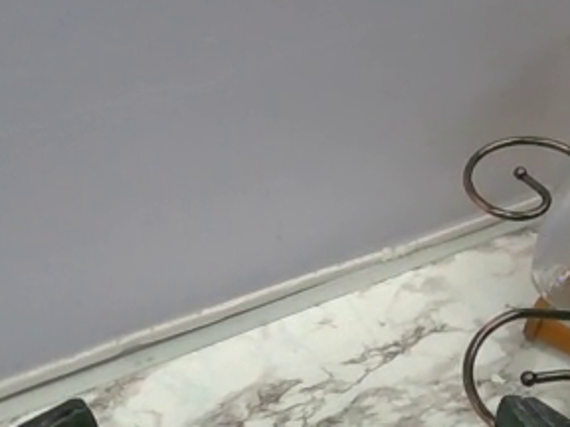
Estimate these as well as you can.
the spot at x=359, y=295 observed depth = 73.1 centimeters
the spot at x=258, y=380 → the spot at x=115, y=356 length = 13.5 centimeters
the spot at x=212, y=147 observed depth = 62.4 centimeters
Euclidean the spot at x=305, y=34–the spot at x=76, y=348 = 34.2 centimeters
